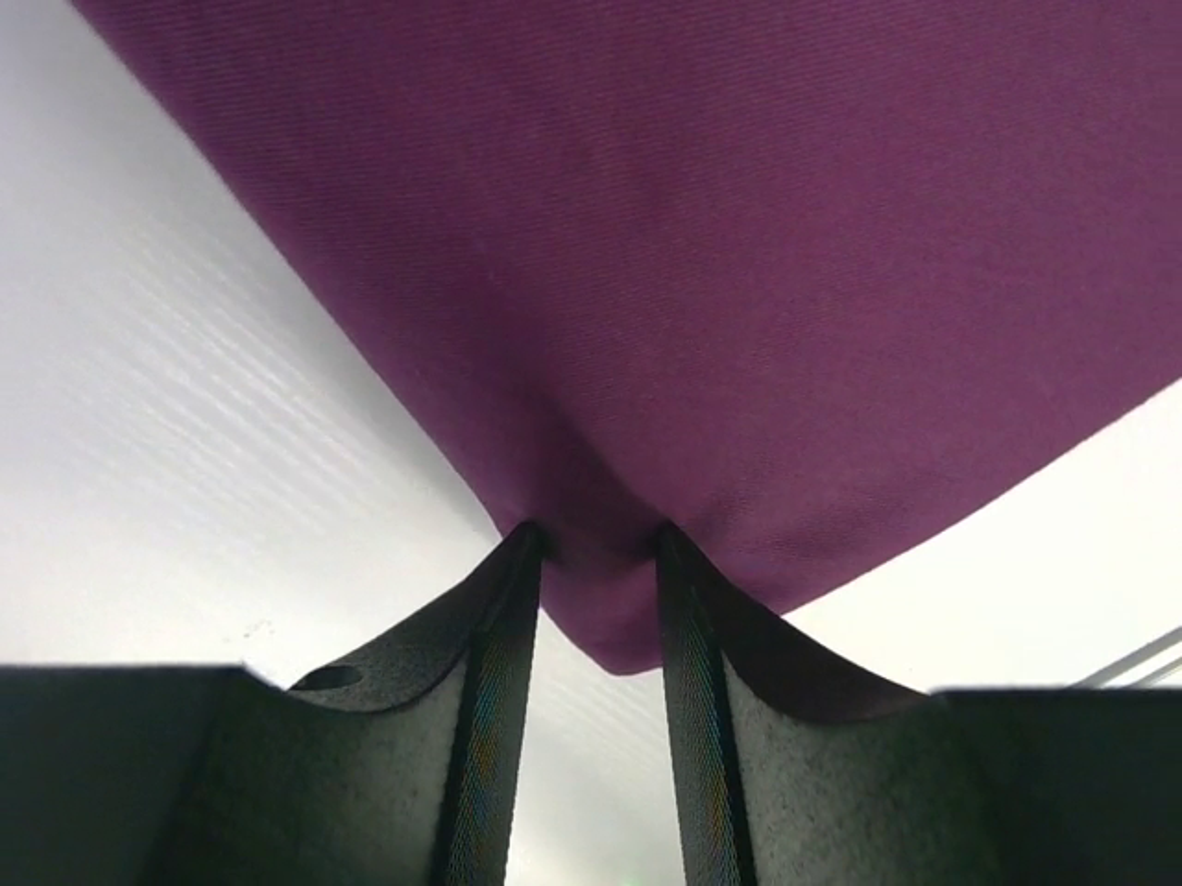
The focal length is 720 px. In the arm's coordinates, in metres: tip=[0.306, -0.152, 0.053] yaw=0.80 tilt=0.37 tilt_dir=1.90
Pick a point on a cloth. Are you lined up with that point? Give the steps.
Cloth: at (778, 277)
Going straight down, the gripper lands at: (590, 519)
Offset right in the image ≈ 0.038 m
Offset up in the image ≈ 0.051 m
Image right, in the arm's axes = (cos(yaw), sin(yaw)) = (cos(0.80), sin(0.80)) = (0.697, 0.717)
Image up, in the arm's axes = (-sin(yaw), cos(yaw)) = (-0.717, 0.697)
Move = offset right × image right + offset up × image up = 0.038 × (0.697, 0.717) + 0.051 × (-0.717, 0.697) = (-0.010, 0.063) m
Goal = tip + move = (0.306, -0.152) + (-0.010, 0.063) = (0.296, -0.089) m
Distance to move = √((-0.010)² + 0.063²) = 0.064 m
Lined up (within 0.02 m)? 0.064 ≥ 0.02, so no
